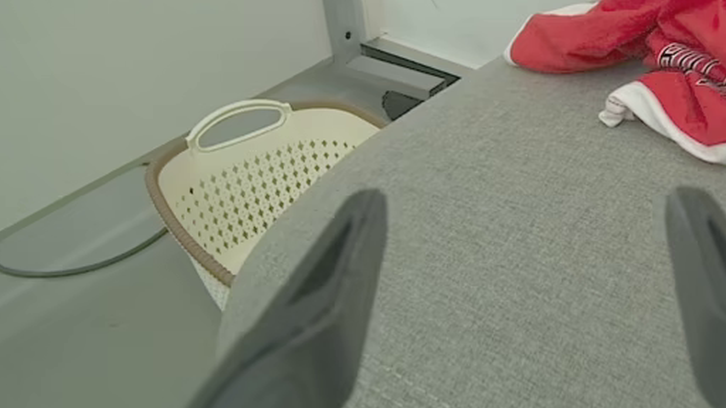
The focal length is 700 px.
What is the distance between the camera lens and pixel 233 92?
0.927 meters

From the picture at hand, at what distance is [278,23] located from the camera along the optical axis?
948 mm

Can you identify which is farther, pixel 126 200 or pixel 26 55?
pixel 126 200

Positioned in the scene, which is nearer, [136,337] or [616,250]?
[616,250]

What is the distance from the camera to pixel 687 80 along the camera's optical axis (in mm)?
313

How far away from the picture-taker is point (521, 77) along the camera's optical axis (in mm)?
400

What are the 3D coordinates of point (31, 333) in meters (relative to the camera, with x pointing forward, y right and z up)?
(0.799, -0.338, -0.136)

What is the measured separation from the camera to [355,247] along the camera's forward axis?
0.094 metres

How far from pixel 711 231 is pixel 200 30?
84.5cm

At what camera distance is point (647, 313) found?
242 millimetres

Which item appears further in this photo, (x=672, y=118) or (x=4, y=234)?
(x=4, y=234)

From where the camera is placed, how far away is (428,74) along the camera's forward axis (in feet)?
3.343

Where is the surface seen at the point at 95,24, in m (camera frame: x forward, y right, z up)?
(0.786, -0.273, 0.190)

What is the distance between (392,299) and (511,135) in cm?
11.8

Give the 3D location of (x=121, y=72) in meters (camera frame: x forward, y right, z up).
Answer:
(0.818, -0.258, 0.145)

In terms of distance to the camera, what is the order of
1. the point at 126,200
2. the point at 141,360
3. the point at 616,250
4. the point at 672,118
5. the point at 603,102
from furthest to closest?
the point at 126,200, the point at 141,360, the point at 603,102, the point at 672,118, the point at 616,250

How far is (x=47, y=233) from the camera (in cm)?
84.5

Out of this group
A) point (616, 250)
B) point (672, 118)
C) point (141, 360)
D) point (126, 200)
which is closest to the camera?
point (616, 250)

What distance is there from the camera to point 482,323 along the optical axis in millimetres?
262

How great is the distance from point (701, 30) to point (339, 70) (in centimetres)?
78.5

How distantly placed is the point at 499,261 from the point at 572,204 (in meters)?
0.045

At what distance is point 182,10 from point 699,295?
0.838 m

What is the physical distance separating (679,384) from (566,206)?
3.96 inches
